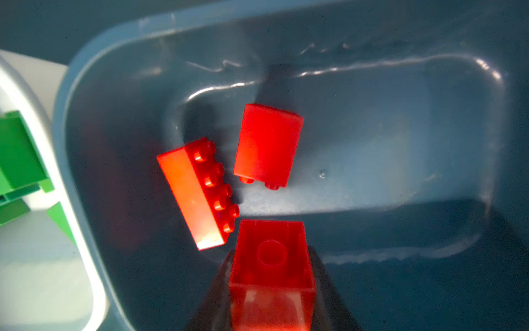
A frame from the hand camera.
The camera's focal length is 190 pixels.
(1) Which vertical direction in image space decreases the gripper's distance from the dark blue-grey container at (403, 79)?
Solution: up
(2) Is the dark blue-grey container at (403, 79) to be moved right or left in the image to line up with the gripper, which stays still?
Solution: left
(3) is the dark blue-grey container at (403, 79) left or right of the red lego at (193, 173) in this picture?
Solution: right
